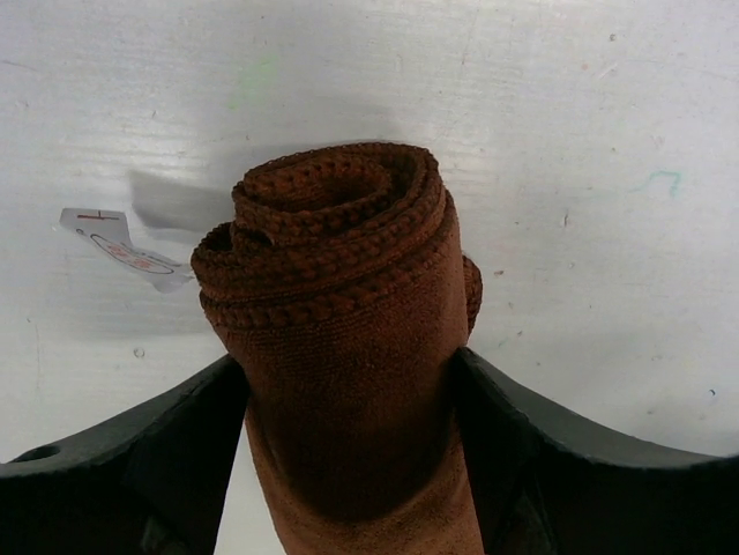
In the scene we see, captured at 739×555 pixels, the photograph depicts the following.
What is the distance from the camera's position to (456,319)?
0.426ft

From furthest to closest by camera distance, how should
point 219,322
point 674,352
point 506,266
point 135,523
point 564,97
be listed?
point 674,352 → point 506,266 → point 564,97 → point 219,322 → point 135,523

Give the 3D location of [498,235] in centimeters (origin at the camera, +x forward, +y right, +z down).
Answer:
(15.7, 4.2, -1.6)

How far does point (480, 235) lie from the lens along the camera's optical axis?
0.156 meters

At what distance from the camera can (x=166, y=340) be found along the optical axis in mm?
162

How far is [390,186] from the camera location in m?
0.115

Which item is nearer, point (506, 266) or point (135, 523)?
point (135, 523)

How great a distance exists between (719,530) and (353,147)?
0.117 metres

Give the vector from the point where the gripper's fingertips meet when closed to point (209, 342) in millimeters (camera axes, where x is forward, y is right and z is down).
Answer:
(17, -53, -2)

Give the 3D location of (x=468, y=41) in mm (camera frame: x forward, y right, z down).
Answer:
(124, 25, -67)

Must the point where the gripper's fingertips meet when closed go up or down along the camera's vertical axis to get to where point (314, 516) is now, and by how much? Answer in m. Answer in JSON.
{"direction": "down", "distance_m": 0.042}

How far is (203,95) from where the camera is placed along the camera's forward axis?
0.404 ft

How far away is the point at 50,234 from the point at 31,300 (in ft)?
0.088

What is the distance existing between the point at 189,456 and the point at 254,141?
0.086 metres

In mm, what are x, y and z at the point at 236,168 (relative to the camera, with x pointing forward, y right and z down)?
(134, -42, -34)

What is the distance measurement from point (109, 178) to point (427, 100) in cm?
9.6

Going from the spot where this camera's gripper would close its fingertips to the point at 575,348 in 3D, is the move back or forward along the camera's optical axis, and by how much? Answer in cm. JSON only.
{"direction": "forward", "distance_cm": 4.1}

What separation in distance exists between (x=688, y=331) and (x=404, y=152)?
15.5 cm

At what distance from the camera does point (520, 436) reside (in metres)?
0.087

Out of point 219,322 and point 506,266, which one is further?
point 506,266

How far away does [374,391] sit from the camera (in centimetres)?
11.4

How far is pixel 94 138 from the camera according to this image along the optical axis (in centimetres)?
12.5

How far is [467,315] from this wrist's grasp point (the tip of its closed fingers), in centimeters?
4.2

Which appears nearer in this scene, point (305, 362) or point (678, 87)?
point (305, 362)

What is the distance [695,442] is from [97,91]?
302 millimetres

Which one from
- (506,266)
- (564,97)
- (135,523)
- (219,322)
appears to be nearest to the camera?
(135,523)

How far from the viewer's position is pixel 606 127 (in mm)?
142
